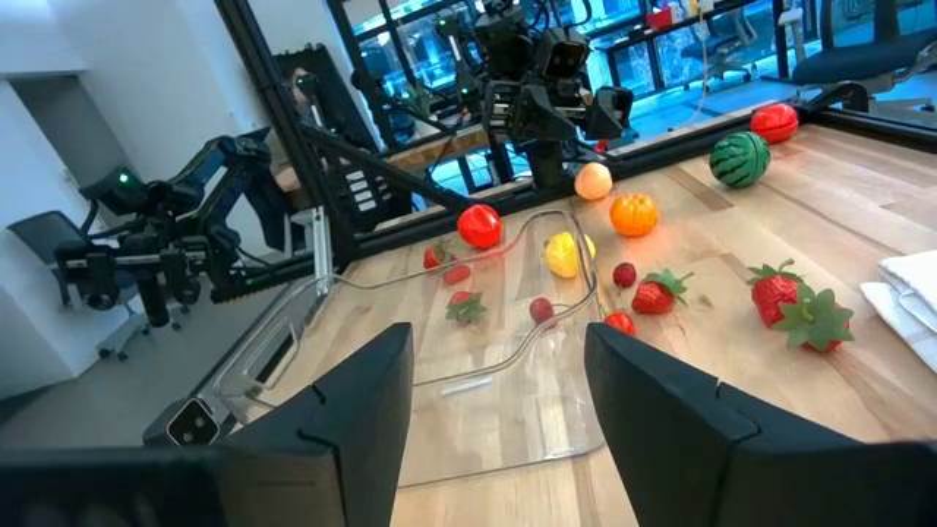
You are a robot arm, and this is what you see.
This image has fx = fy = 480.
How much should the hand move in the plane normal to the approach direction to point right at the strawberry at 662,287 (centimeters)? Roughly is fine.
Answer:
Right by 15cm; down by 10cm
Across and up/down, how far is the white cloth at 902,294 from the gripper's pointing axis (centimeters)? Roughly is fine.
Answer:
Right by 26cm; down by 7cm
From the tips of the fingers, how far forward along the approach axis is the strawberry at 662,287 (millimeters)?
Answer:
About 261mm
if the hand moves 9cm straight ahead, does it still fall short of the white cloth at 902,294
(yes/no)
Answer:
Yes
